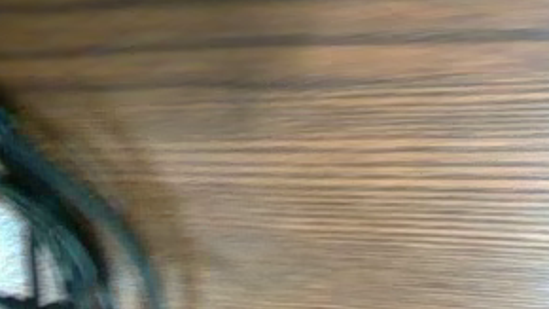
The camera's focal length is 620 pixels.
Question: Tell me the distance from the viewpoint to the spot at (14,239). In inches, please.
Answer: Approx. 7.0 in

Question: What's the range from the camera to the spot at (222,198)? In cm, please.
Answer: Approx. 15.2 cm

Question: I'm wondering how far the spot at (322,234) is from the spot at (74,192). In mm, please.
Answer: Approx. 67 mm

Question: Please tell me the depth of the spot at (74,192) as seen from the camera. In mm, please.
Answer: Approx. 161 mm

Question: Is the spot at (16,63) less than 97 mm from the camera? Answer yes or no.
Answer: No

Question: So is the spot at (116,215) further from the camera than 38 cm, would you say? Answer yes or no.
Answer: No

